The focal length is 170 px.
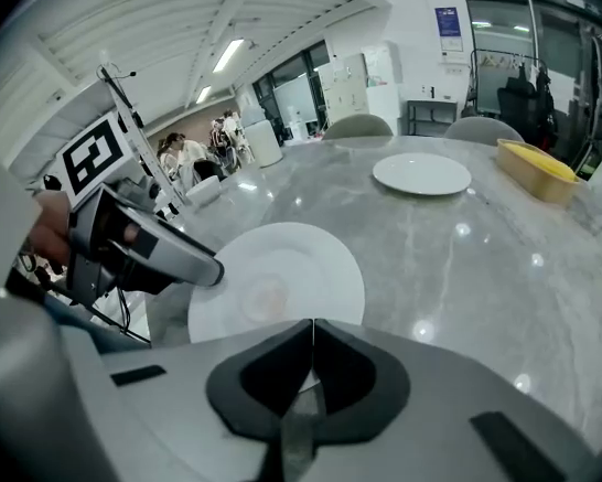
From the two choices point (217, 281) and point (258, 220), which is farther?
point (258, 220)

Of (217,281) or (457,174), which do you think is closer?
(217,281)

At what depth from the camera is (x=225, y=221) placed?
0.31m

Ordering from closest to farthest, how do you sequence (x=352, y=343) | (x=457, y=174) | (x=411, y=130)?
(x=352, y=343) → (x=457, y=174) → (x=411, y=130)

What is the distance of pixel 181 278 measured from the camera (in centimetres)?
12.3

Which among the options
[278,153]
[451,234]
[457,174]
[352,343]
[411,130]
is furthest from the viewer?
[411,130]

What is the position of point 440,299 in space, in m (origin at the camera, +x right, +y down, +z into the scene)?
(0.105, 0.045, 0.099)

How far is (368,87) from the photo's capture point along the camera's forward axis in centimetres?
185.5

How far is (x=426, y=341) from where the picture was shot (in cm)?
8.5

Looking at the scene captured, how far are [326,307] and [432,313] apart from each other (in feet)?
0.27

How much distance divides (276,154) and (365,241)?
0.45 metres

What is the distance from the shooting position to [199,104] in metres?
3.77

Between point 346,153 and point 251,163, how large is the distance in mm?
388

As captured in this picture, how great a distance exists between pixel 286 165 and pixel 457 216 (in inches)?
16.09

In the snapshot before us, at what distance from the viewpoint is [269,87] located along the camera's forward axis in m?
3.68

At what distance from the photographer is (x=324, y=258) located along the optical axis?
0.14 metres

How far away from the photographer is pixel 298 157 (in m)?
0.47

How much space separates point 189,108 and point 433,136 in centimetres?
614.0

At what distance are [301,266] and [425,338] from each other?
113 millimetres

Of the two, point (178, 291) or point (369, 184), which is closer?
point (178, 291)

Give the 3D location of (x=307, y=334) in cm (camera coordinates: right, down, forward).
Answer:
(0.3, 5.8, 9.5)

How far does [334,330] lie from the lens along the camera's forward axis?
0.280 feet

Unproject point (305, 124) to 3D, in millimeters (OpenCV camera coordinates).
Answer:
(83, -2985, 3744)
